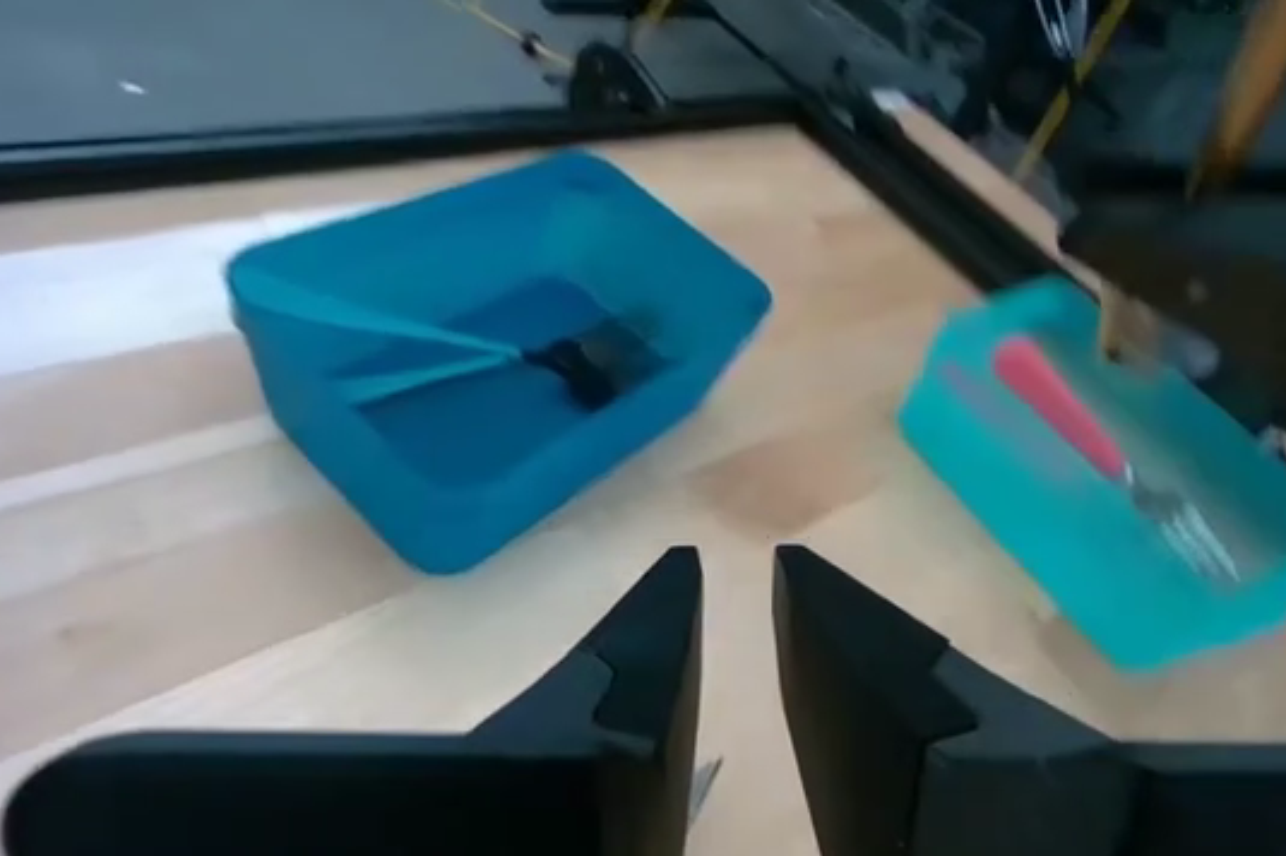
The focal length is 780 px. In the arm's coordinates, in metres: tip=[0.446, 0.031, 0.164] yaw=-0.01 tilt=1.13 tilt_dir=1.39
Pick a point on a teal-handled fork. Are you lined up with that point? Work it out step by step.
Teal-handled fork: pixel (465, 369)
Going straight down, the gripper lands: below the image
Gap right in the image ≈ -0.047 m
Gap up in the image ≈ 0.193 m
Image right, in the arm's axes = (cos(yaw), sin(yaw)) = (cos(-0.01), sin(-0.01)) = (1.000, -0.010)
Image up, in the arm's axes = (-sin(yaw), cos(yaw)) = (0.010, 1.000)
Move = gap right · image right + gap up · image up = -0.047 · (1.000, -0.010) + 0.193 · (0.010, 1.000) = (-0.045, 0.193) m
Goal = tip + move = (0.446, 0.031) + (-0.045, 0.193) = (0.401, 0.224) m
Length of the move = √((-0.045)² + 0.193²) = 0.198 m
Lined up (within 0.02 m)? 0.198 ≥ 0.02, so no
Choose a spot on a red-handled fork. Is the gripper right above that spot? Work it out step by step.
Red-handled fork: pixel (1075, 419)
Going straight down, the gripper lands: below the image
Gap right in the image ≈ 0.207 m
Gap up in the image ≈ 0.176 m
Image right, in the arm's axes = (cos(yaw), sin(yaw)) = (cos(-0.01), sin(-0.01)) = (1.000, -0.010)
Image up, in the arm's axes = (-sin(yaw), cos(yaw)) = (0.010, 1.000)
Move = gap right · image right + gap up · image up = 0.207 · (1.000, -0.010) + 0.176 · (0.010, 1.000) = (0.209, 0.174) m
Goal = tip + move = (0.446, 0.031) + (0.209, 0.174) = (0.655, 0.205) m
Length of the move = √(0.209² + 0.174²) = 0.272 m
Lined up (within 0.02 m)? 0.272 ≥ 0.02, so no
